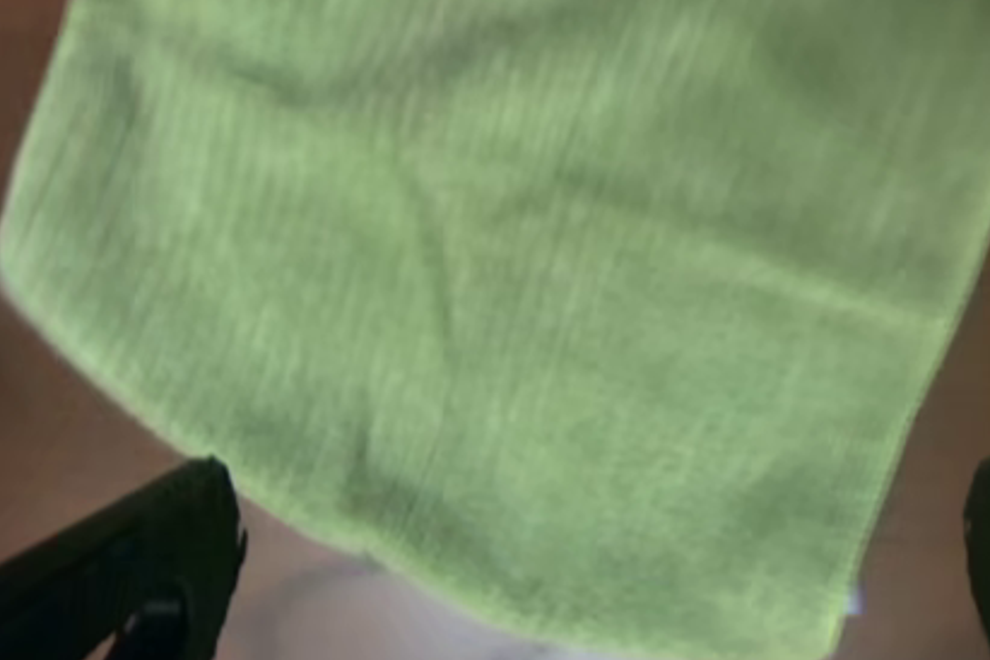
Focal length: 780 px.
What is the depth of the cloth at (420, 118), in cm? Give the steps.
Real span ≈ 31.6 cm
Edge pixels: (63, 26), (980, 263)
Span in pixels = sqrt((980 - 63)^2 + (263 - 26)^2) = 947 px
Distance = focal length * real span / span in pixels = 780 * 31.6 / 947 = 26.0 cm
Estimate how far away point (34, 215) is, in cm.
28.4
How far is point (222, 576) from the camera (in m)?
0.092
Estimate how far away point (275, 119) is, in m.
0.263
